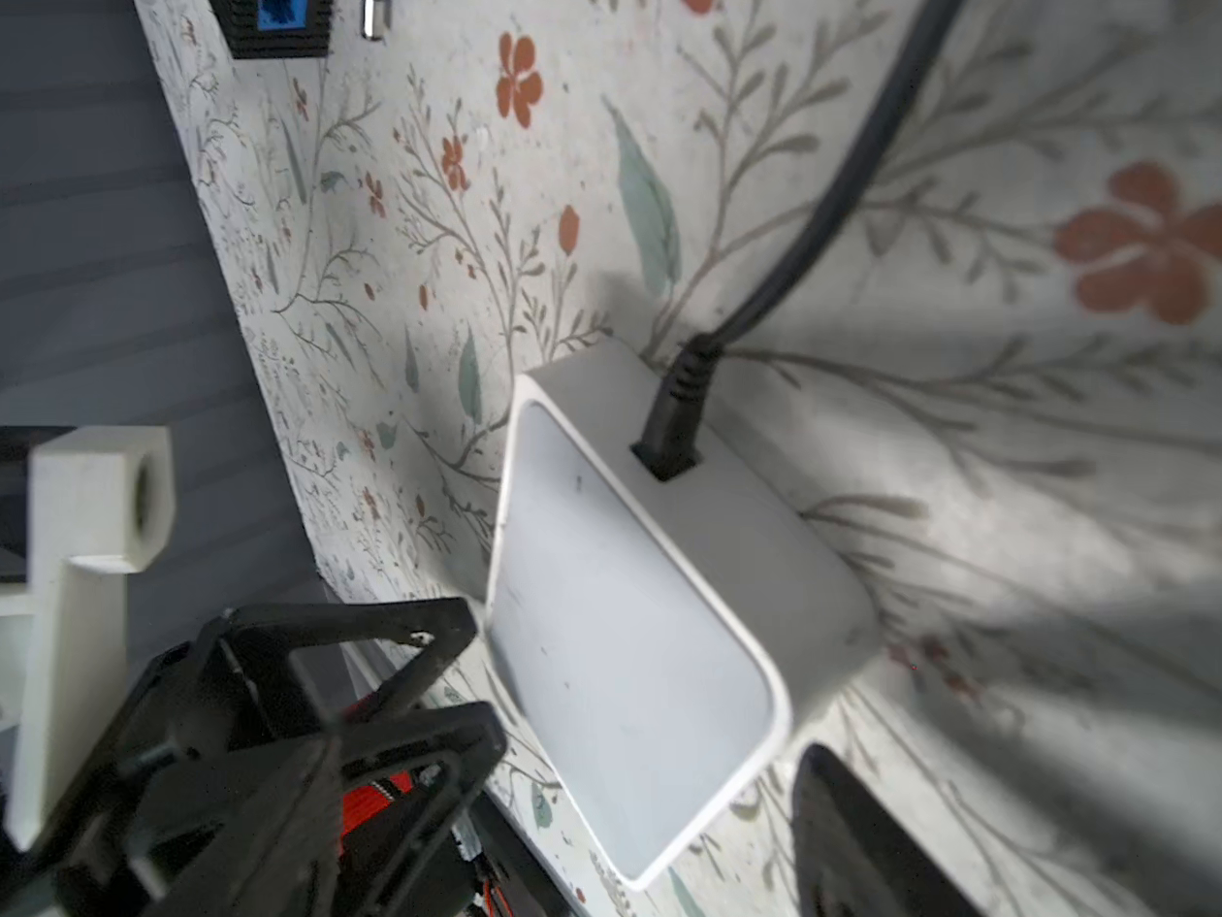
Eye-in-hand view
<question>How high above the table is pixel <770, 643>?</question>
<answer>20 millimeters</answer>
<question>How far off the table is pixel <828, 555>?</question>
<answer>0 millimeters</answer>
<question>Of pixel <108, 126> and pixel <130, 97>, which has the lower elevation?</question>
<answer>pixel <130, 97></answer>
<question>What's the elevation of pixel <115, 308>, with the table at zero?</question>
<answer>75 millimeters</answer>
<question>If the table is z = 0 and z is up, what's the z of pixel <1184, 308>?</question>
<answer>0 millimeters</answer>
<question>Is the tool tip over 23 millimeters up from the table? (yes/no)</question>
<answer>yes</answer>
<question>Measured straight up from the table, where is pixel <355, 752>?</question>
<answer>64 millimeters</answer>
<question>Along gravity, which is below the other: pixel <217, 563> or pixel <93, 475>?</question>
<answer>pixel <217, 563></answer>
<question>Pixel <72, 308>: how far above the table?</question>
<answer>101 millimeters</answer>
